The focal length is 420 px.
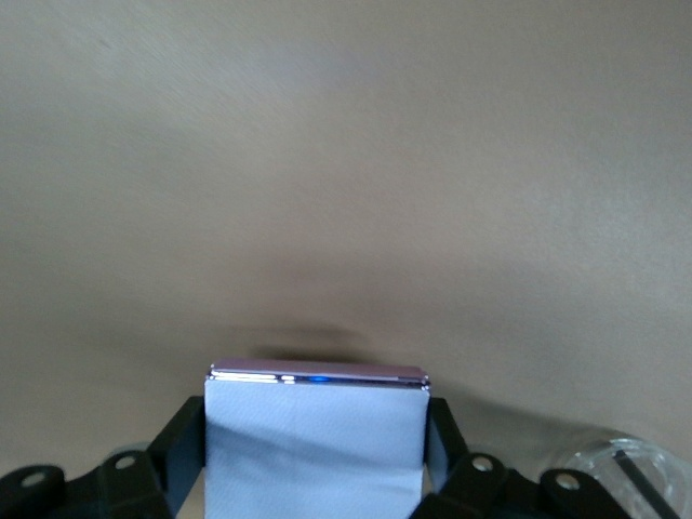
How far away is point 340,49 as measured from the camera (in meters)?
0.157

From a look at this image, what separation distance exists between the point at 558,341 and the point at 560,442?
0.163 ft

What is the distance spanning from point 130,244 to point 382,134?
0.358 feet

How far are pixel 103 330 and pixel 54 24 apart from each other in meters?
0.117

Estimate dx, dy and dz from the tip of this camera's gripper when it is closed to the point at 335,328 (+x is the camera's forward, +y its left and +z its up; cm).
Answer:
(1.2, -0.5, 3.2)

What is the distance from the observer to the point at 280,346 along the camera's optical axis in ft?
0.579

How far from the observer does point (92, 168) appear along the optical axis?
16.1 cm

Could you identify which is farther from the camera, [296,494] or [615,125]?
[615,125]

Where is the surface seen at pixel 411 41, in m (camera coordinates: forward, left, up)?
(0.157, -0.024, 0.083)

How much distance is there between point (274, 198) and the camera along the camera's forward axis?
165 mm

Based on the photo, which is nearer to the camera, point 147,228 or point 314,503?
point 314,503

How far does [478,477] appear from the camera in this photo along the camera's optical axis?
0.103 metres

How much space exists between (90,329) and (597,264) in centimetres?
21.4

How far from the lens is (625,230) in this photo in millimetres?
173

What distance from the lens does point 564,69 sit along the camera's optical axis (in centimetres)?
16.1

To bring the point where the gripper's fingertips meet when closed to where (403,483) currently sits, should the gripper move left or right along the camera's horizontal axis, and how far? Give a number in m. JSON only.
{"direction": "right", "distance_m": 0.029}

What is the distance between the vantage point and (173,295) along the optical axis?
171 millimetres

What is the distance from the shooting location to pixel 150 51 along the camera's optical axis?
0.154 m

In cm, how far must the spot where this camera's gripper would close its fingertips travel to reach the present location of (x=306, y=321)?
3.7

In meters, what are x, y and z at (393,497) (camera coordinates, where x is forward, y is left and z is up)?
(0.139, -0.015, -0.079)

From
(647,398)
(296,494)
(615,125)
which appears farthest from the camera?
(647,398)

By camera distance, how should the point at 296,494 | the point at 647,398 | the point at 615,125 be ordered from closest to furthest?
the point at 296,494
the point at 615,125
the point at 647,398

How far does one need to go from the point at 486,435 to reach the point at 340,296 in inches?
3.64

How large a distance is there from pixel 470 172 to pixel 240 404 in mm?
121

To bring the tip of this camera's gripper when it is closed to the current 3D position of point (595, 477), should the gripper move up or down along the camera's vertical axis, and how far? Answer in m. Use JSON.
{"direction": "down", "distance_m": 0.039}

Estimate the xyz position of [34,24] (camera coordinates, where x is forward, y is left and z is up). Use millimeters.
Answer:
(151, 114, 86)
